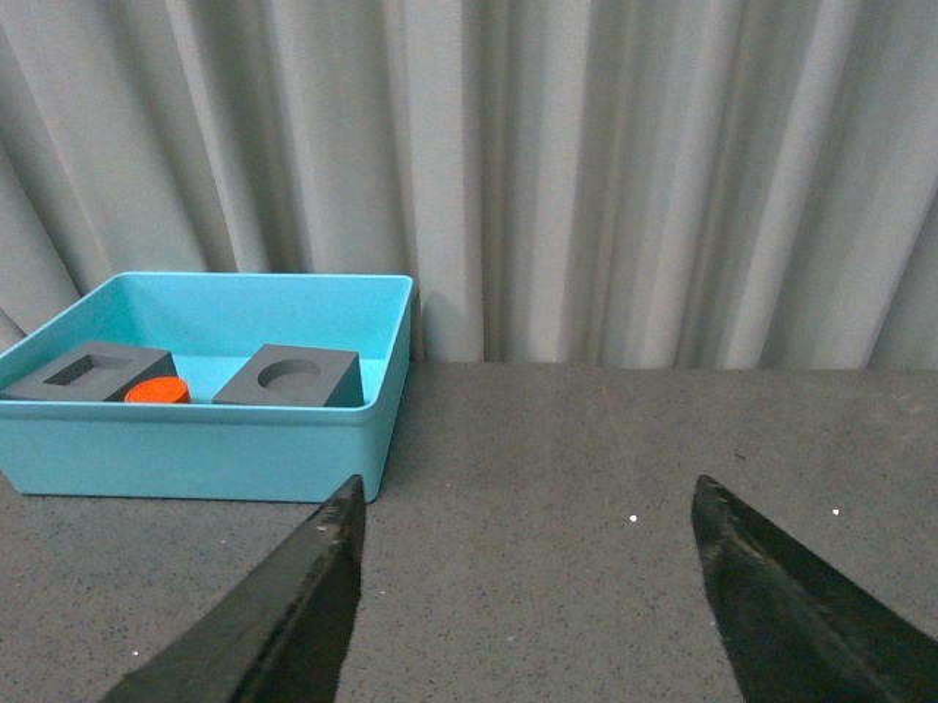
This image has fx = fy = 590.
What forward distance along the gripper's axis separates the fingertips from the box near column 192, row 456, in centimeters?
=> 26.7 centimetres.
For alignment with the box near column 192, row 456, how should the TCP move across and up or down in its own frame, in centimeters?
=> Left 21.9 centimetres, down 21.5 centimetres.
